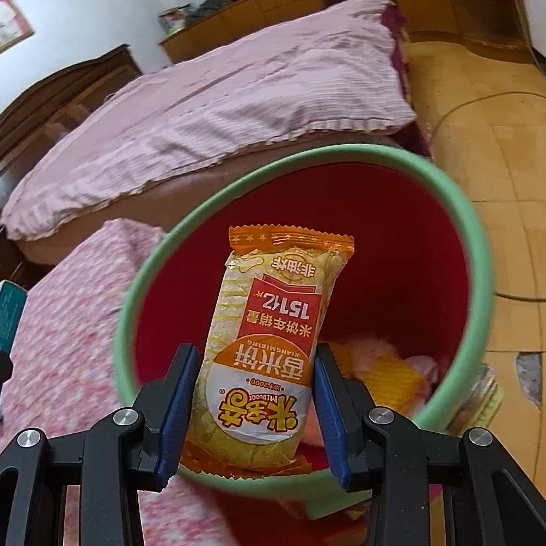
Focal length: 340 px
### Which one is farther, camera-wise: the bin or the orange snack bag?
bin

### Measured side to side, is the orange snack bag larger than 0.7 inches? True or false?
true

